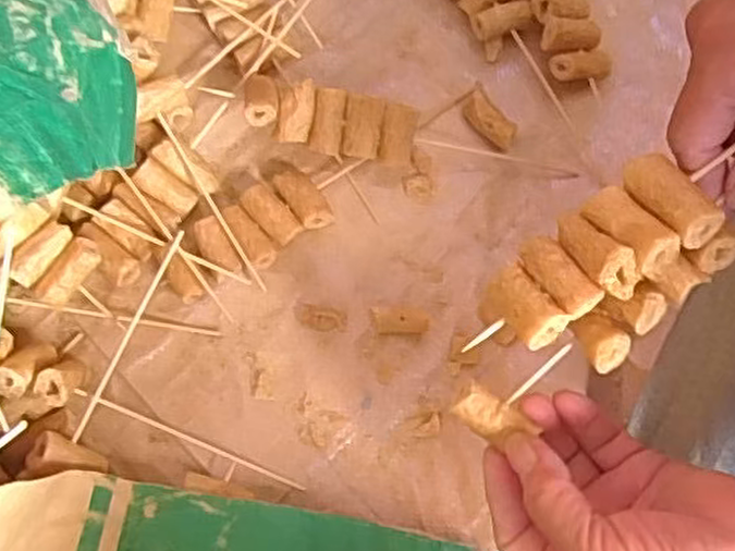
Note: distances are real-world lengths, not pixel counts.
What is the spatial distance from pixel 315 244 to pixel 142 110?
126 mm

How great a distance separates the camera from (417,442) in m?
0.442

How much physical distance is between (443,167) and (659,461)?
0.729ft

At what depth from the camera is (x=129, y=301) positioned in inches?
18.01

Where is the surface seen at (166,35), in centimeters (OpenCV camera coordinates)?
(-12.7, -15.2, 49.2)

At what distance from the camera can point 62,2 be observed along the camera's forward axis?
0.308m

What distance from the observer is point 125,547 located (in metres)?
0.394

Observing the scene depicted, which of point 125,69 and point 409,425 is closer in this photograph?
point 125,69

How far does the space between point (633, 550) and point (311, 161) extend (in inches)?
11.57

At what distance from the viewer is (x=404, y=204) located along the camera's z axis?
1.578 ft

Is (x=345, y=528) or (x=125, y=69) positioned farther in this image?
(x=345, y=528)

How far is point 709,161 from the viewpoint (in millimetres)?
307

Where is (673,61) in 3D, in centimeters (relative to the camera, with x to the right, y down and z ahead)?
(19.6, -13.7, 50.3)

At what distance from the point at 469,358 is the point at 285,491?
5.03 inches

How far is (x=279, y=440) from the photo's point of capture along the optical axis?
440 millimetres

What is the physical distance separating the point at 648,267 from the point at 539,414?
0.276 ft

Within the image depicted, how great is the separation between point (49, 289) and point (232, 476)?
0.468ft

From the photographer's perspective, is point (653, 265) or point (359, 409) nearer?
point (653, 265)

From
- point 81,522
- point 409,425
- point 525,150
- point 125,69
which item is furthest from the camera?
point 525,150

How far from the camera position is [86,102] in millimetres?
323

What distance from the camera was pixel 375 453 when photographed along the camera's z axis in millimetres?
442

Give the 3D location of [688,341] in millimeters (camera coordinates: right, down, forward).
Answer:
(160, 33, 391)

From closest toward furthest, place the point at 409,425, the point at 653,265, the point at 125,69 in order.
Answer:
1. the point at 653,265
2. the point at 125,69
3. the point at 409,425
